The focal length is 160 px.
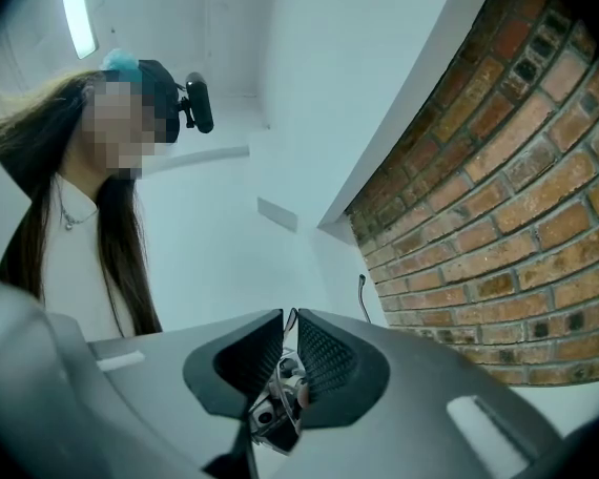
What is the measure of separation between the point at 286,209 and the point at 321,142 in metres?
0.32

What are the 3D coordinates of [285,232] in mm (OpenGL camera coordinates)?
(-67, 32, -740)

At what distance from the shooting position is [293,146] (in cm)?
66.6

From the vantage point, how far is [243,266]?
665 mm

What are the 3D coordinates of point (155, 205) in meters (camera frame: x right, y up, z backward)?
(-0.801, 0.182, -0.680)

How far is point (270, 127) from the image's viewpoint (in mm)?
963

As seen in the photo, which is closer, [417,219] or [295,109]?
[417,219]

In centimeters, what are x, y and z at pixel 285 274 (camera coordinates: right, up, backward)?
(-6.1, -15.3, -67.7)

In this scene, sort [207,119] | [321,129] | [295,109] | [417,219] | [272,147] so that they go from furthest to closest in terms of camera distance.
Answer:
[272,147] > [295,109] > [321,129] > [417,219] > [207,119]

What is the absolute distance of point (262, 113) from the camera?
107.0 cm

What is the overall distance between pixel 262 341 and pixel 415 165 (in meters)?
0.49

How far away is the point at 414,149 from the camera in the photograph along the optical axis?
32.9 cm

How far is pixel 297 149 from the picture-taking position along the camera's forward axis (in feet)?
2.07

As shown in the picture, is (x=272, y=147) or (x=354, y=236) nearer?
(x=354, y=236)

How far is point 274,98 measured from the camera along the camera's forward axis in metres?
0.75

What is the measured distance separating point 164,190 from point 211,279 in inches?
24.10

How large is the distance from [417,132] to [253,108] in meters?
1.35

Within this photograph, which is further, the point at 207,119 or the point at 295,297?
the point at 295,297

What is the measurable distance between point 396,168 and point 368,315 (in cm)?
53.5

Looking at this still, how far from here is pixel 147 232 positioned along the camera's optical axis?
0.62 meters

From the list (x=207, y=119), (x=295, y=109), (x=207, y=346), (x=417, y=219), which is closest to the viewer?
(x=207, y=346)

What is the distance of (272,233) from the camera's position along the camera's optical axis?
2.402 ft

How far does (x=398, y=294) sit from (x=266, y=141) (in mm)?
1048
